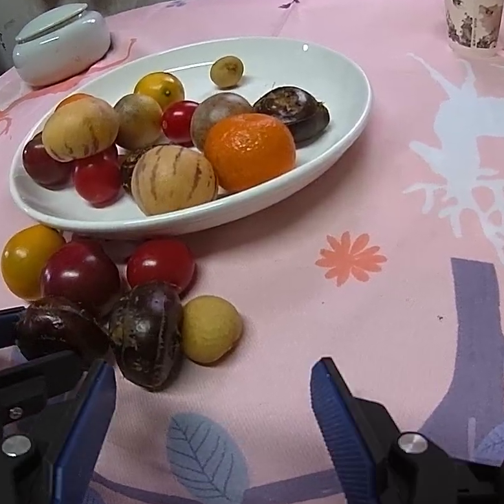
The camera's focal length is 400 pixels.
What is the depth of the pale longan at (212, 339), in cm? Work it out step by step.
Real span ≈ 2.8 cm
Edges: (211, 365), (214, 295)
Apparent span = √((214 - 211)² + (365 - 295)²) = 70 px
Depth = focal length × real span / apparent span = 400 × 2.8 / 70 = 16.0 cm
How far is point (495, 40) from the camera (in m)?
0.270
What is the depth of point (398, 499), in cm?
6.4
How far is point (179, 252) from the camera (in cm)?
18.1
